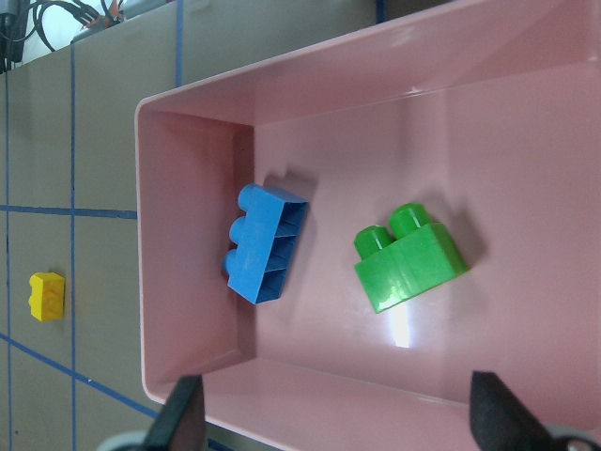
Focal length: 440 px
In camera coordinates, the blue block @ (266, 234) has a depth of 371 millimetres.
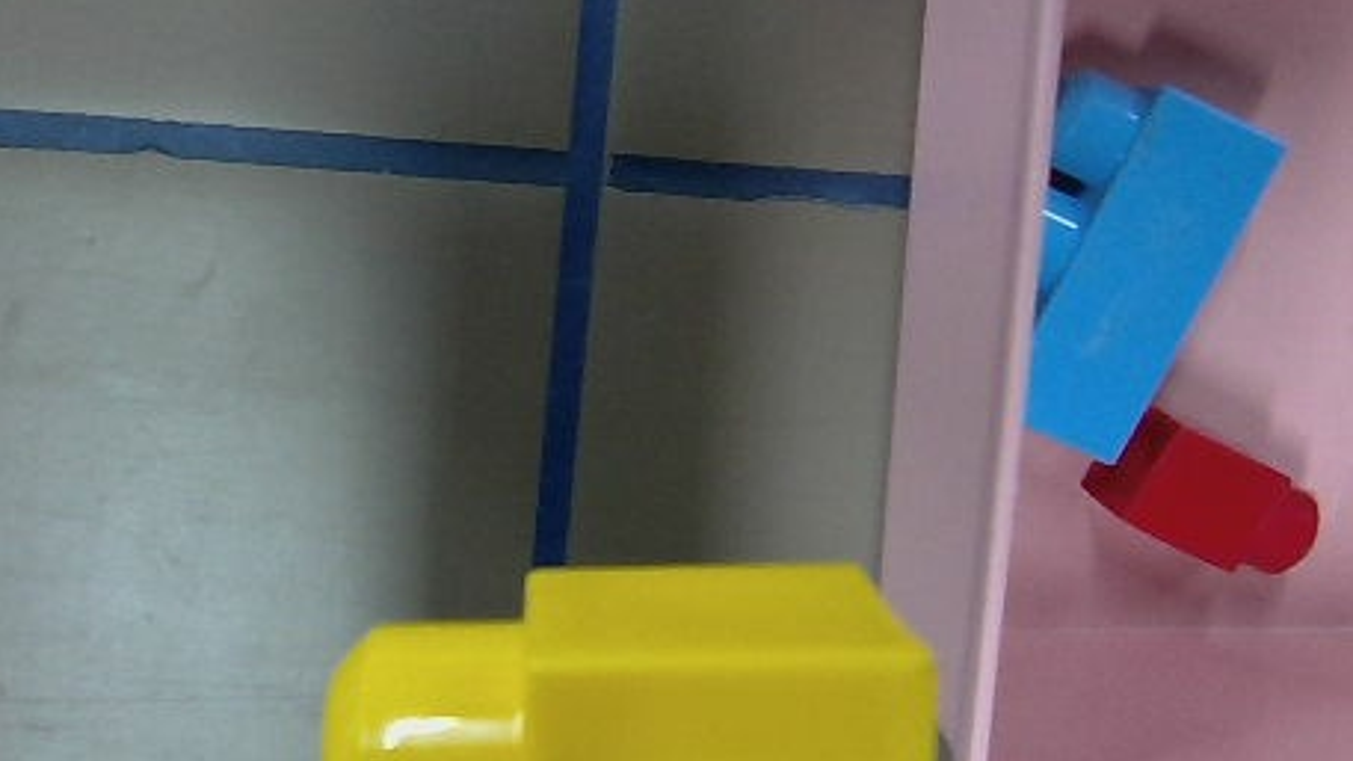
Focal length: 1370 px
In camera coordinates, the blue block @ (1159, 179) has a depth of 362 millimetres.
